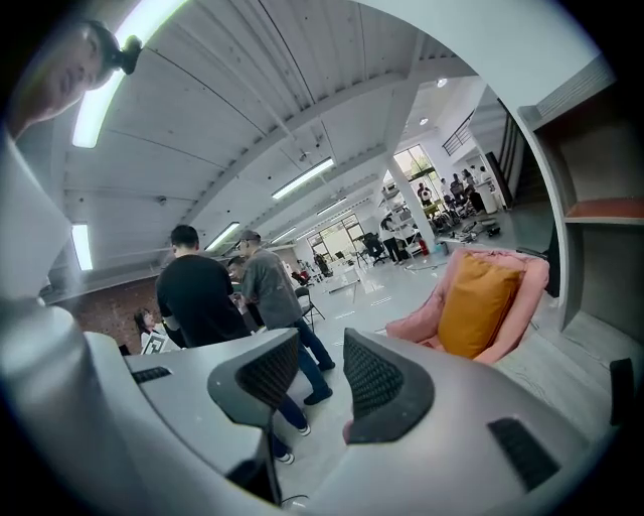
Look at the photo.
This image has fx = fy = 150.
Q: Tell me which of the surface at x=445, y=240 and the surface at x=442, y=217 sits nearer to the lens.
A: surface at x=445, y=240
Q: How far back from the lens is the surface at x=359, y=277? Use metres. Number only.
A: 4.43
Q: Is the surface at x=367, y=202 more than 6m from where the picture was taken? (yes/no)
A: no
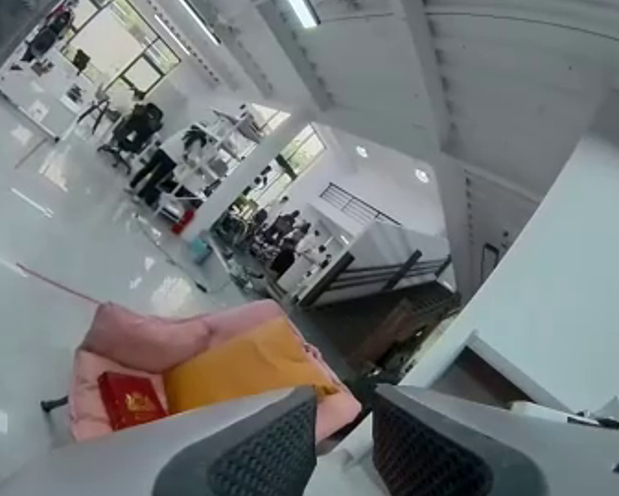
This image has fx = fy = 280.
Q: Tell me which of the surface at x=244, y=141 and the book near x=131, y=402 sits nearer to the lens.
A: book near x=131, y=402
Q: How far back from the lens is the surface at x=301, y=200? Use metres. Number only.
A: 5.18
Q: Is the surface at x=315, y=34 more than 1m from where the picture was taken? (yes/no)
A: yes
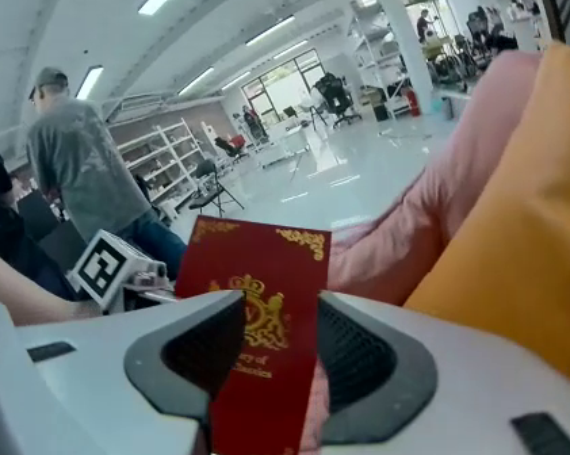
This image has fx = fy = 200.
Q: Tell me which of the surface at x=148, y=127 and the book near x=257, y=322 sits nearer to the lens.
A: book near x=257, y=322
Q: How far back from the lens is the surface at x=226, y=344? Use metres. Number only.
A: 0.09
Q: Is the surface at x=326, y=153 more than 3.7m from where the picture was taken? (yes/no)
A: no
